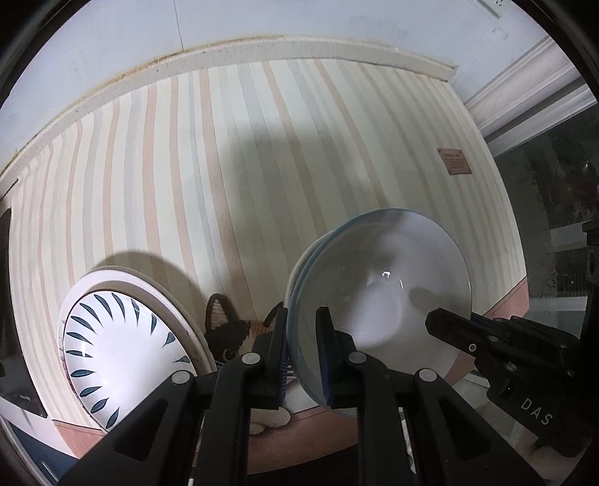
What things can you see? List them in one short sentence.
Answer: I can see a white bowl, a stack of plates with a patterned one on top, and a striped tablecloth with a cat picture and a small label.
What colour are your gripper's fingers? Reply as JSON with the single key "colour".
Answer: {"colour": "black"}
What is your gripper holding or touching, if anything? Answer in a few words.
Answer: The rim of a white bowl
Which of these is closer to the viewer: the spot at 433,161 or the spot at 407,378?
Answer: spot at 407,378
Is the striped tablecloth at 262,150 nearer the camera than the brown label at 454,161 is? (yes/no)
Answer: yes
